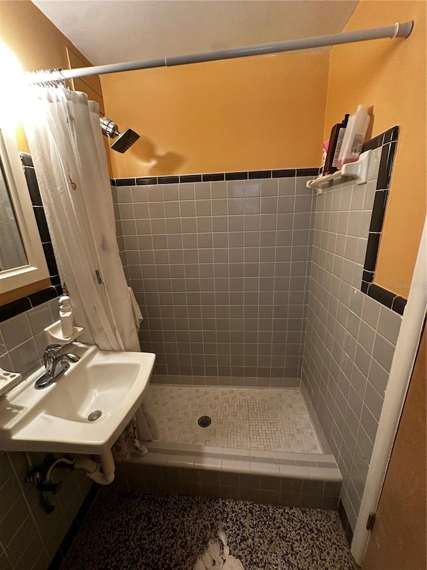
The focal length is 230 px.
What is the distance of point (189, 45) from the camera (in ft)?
3.84

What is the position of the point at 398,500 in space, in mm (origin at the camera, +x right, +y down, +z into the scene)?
(580, 672, 710)

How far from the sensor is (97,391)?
1.01 m

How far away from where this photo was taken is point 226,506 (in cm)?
116

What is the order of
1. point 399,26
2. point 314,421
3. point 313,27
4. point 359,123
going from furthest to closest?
point 314,421 → point 313,27 → point 359,123 → point 399,26

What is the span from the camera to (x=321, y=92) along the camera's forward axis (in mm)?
1278

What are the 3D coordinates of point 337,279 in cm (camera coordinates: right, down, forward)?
(63, -3, 114)

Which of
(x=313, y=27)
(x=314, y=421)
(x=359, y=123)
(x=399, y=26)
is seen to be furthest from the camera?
(x=314, y=421)

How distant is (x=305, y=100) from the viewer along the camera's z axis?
50.8 inches

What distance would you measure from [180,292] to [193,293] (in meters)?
0.10

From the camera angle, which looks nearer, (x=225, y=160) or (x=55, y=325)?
(x=55, y=325)

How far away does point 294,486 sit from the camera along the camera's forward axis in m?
1.12

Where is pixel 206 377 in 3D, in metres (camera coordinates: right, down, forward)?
(-0.06, 0.74, 1.83)

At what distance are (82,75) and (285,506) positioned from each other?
2.10 m

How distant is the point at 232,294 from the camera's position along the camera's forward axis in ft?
5.35

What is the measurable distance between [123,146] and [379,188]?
4.06 feet

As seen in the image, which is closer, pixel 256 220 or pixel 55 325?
pixel 55 325

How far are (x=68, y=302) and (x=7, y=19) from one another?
41.9 inches

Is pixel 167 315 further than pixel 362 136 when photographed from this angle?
Yes

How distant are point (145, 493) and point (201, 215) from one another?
1634 mm

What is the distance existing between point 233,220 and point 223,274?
370mm

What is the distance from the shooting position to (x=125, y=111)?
140 centimetres

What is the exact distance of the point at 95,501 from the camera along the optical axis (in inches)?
46.8
